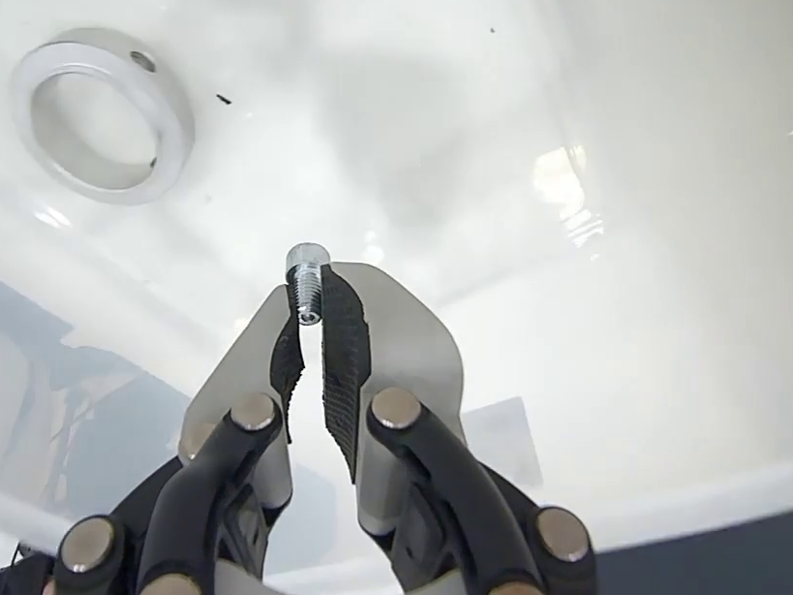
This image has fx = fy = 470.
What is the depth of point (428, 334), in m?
0.106
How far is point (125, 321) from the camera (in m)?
0.211
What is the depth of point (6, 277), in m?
0.195
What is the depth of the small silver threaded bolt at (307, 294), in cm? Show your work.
Physical span ≈ 2.3 cm
Edge pixels: (307, 243), (307, 327)
Apparent span = 327 − 243 = 84 px
Depth = focal length × physical span ÷ apparent span = 470 × 2.3 ÷ 84 = 12.9 cm
